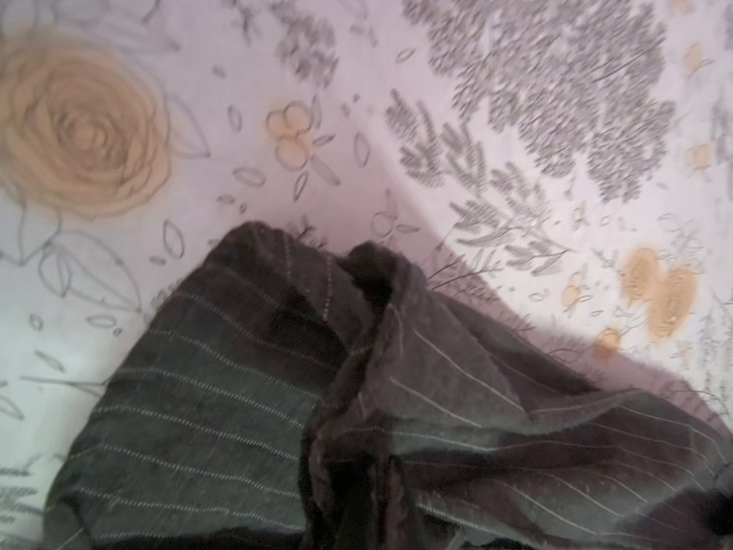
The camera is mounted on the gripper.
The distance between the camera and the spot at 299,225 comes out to 4.3 in.
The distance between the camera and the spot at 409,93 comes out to 4.4 in.
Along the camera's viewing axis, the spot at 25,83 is 3.3 in out.
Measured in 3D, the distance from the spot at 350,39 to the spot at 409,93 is 0.9 in.
